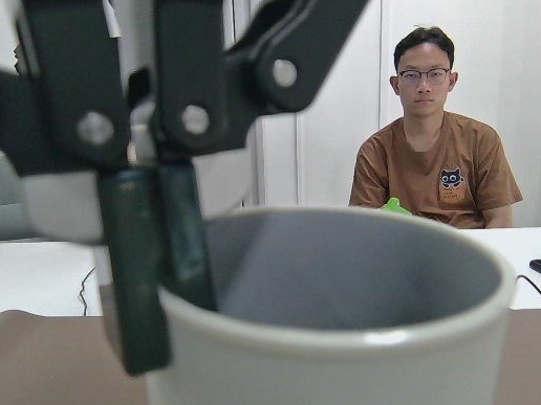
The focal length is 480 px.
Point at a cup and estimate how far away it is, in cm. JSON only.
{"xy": [350, 347], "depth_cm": 7.8}
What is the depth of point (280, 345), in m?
0.079
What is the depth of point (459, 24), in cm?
234.2
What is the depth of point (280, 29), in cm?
11.0
